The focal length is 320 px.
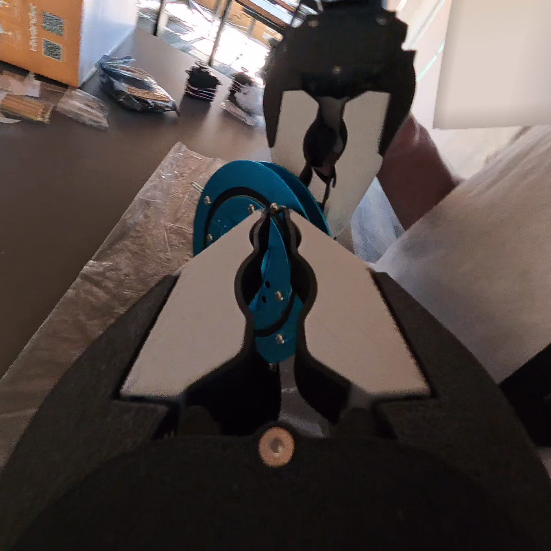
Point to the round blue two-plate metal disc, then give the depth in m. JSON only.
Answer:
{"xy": [226, 211], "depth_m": 0.175}

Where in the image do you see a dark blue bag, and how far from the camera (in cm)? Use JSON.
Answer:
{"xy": [136, 88], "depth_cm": 35.8}

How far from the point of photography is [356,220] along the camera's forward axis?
85.68 inches

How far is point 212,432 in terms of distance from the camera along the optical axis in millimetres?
60

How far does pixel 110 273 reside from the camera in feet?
0.710

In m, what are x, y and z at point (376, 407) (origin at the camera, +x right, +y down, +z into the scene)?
(0.020, 0.025, 0.065)

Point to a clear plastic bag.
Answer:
(132, 256)

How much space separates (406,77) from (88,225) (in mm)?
235

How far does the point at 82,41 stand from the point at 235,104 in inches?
10.00

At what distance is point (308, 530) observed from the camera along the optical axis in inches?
1.85

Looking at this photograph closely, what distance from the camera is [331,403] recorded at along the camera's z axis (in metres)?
0.075

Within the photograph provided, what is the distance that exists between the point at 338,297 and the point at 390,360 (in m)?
0.022

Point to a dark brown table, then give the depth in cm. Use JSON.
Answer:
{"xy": [6, 232], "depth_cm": 20.1}

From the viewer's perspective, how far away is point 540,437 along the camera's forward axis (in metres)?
0.148

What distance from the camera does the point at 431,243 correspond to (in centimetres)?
25.3

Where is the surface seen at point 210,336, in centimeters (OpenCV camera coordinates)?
(-1.5, 1.3, 7.7)

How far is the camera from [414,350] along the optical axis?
0.243 ft
